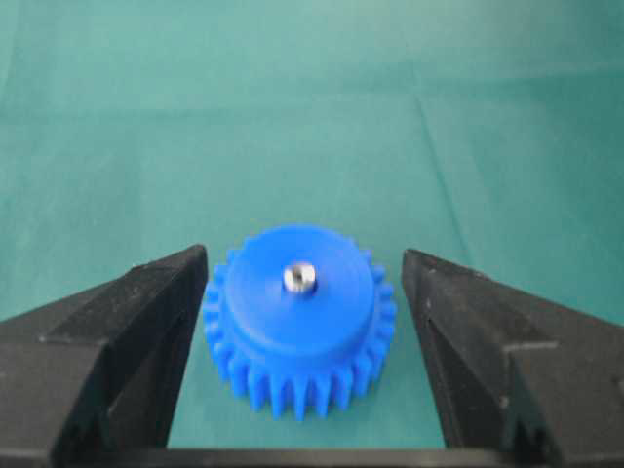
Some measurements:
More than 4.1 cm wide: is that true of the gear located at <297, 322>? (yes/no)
Yes
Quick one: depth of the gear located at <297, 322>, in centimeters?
Its depth is about 23.9 cm.
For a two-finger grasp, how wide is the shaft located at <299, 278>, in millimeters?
12 mm or so.
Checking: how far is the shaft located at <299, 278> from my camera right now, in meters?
It's roughly 0.245 m from the lens.
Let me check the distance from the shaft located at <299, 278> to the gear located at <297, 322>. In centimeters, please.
I'd say 1.7 cm.
